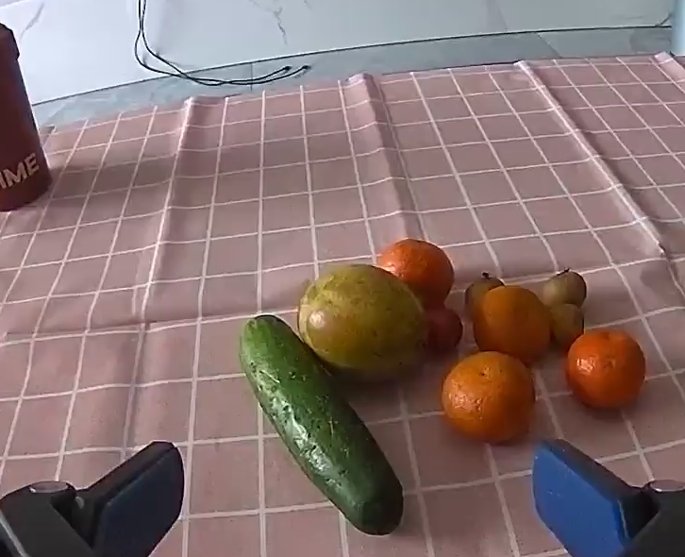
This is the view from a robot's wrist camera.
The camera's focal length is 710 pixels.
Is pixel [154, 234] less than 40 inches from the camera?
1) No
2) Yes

2) Yes

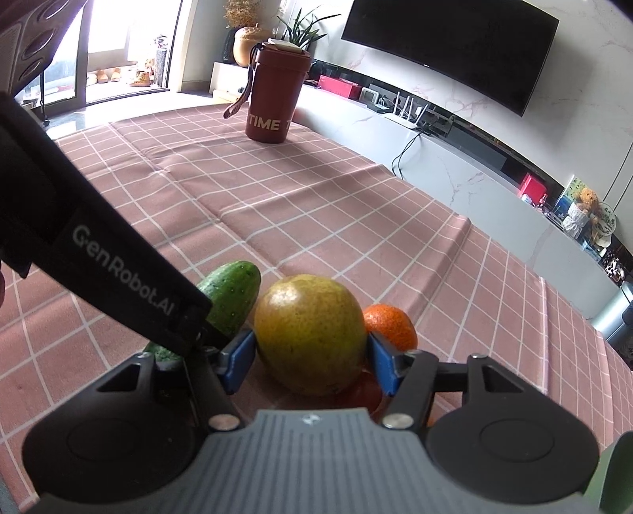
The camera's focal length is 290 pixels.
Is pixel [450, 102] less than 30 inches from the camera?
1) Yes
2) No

2) No

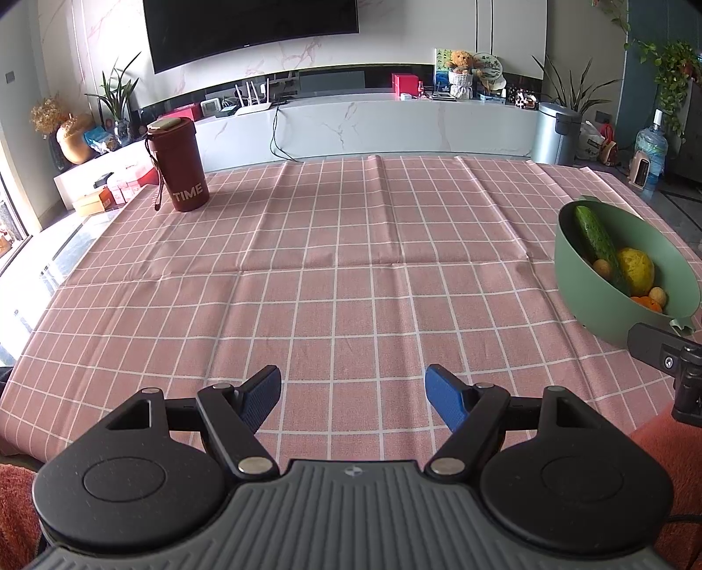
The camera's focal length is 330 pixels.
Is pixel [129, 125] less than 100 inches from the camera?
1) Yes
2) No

1) Yes

